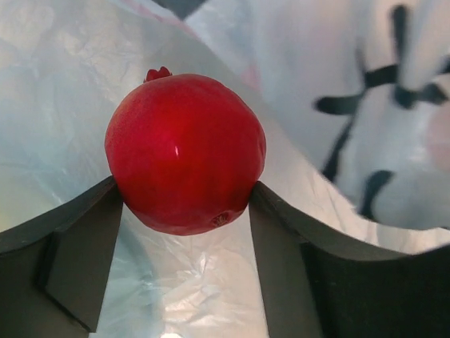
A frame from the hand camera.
width of the bright red fruit in scene	67 mm
the bright red fruit depth from viewpoint	118 mm
depth reading for the plastic bag at pixel 40,58	216 mm
